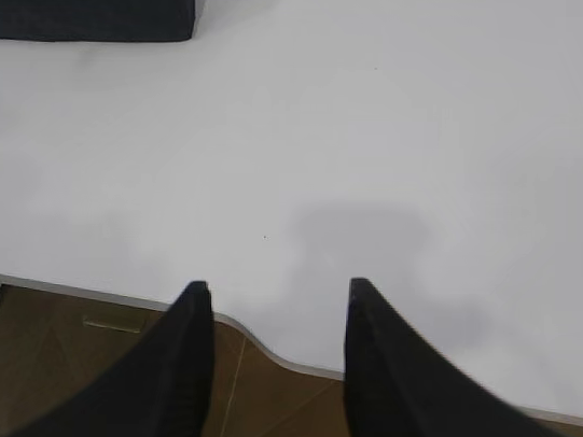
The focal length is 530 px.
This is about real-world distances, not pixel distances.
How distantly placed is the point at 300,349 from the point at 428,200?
0.157 m

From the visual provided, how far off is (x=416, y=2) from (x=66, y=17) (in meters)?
0.358

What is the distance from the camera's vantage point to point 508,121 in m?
0.464

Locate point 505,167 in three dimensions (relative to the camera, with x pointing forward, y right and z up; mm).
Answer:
(435, 174, 42)

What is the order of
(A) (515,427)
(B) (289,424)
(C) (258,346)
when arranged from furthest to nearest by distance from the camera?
(B) (289,424)
(C) (258,346)
(A) (515,427)

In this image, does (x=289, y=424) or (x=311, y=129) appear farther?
(x=289, y=424)

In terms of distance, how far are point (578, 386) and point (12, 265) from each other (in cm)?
39.9

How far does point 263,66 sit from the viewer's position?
51.4 centimetres

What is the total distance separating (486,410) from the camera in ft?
0.236

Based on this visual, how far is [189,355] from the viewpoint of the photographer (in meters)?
0.092

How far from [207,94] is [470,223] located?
10.32 inches

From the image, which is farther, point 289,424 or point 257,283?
point 289,424

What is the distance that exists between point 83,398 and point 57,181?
40.8 cm

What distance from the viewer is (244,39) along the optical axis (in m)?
0.538

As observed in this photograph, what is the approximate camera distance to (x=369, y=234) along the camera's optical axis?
0.404 meters

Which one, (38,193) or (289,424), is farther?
(289,424)

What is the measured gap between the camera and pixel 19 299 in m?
1.299

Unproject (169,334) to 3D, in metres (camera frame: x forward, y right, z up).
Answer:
(0.092, -0.021, -0.020)

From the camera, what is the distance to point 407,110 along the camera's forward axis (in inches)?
18.70

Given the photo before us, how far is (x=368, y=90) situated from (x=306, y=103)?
0.059 meters

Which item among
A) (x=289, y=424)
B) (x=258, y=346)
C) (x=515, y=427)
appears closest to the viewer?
(x=515, y=427)

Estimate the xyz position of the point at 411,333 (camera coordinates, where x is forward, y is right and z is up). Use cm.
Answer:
(9.4, 2.1, -2.0)

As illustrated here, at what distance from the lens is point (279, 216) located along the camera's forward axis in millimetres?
416
